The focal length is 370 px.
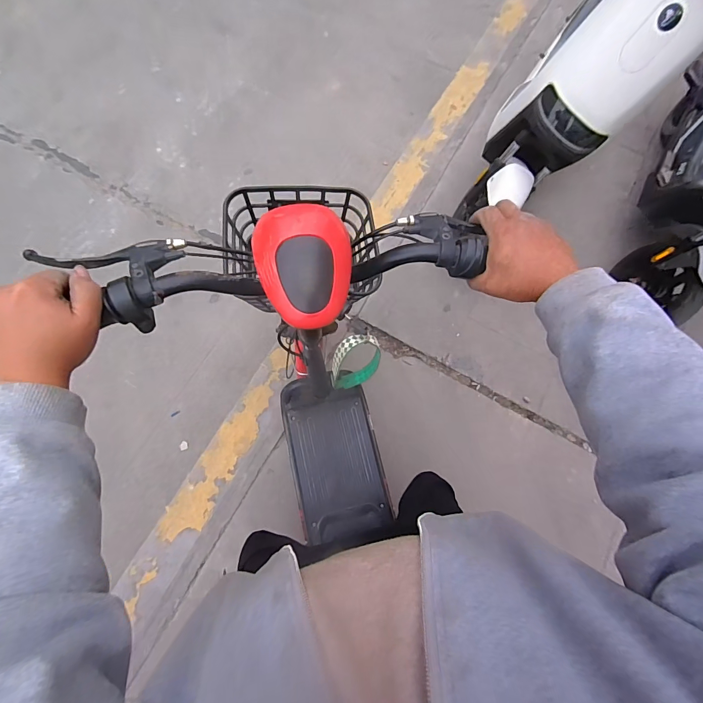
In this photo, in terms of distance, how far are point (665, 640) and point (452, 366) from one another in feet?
4.084

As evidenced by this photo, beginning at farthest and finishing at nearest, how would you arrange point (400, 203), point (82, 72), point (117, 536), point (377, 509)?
1. point (82, 72)
2. point (400, 203)
3. point (117, 536)
4. point (377, 509)

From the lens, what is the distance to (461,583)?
0.862 ft

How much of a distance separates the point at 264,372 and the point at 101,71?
1.763 meters

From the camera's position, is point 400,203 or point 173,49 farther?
point 173,49

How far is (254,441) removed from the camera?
1.294 metres

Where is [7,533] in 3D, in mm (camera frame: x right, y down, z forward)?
(-237, 126, 253)

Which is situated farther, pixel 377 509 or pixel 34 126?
pixel 34 126

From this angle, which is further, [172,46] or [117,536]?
[172,46]

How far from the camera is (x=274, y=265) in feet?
1.262

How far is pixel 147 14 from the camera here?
6.438ft

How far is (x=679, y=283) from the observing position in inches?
49.80

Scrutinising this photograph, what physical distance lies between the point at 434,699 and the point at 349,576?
0.117 metres

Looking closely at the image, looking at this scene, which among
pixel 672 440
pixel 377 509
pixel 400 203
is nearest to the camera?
pixel 672 440

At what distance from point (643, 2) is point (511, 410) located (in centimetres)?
115.7

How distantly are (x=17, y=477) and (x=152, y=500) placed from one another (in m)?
1.120

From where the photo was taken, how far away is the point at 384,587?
10.90 inches

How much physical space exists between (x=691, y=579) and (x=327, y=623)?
0.752ft

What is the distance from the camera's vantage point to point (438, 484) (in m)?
0.844

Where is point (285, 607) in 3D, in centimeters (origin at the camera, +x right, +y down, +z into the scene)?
(-4.9, 19.3, 27.2)

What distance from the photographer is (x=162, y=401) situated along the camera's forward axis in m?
1.314

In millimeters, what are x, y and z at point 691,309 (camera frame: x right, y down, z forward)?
(1168, -143, 1245)

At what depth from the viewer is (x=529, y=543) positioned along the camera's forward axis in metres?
0.325
